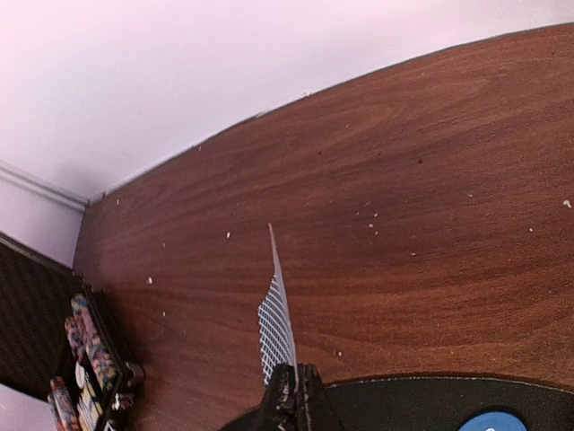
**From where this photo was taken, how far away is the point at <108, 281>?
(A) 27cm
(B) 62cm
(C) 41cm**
(C) 41cm

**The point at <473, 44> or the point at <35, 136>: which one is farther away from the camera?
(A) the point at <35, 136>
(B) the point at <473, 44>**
(A) the point at <35, 136>

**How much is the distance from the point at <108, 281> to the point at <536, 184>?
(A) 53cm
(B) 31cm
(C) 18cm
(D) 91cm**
(A) 53cm

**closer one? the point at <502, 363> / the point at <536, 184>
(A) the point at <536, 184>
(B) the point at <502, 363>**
(B) the point at <502, 363>

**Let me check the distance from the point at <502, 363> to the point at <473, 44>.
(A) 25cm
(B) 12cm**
(A) 25cm

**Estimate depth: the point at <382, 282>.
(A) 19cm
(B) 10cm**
(A) 19cm

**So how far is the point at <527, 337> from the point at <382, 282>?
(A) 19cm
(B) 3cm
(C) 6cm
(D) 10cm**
(D) 10cm

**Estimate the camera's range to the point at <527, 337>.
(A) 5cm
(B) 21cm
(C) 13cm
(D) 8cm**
(C) 13cm

